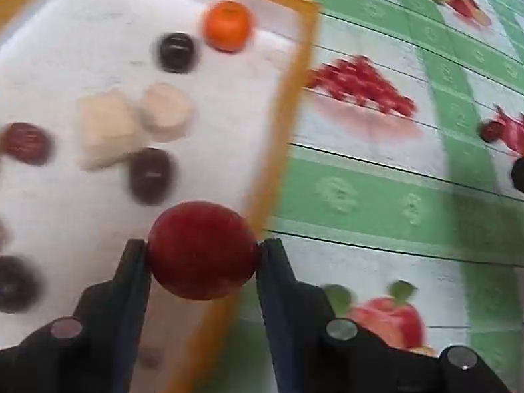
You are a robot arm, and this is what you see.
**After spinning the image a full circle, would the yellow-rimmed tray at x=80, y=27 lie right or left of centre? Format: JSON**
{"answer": "left"}

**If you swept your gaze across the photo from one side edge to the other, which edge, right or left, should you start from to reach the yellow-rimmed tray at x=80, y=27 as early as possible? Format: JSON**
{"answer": "left"}

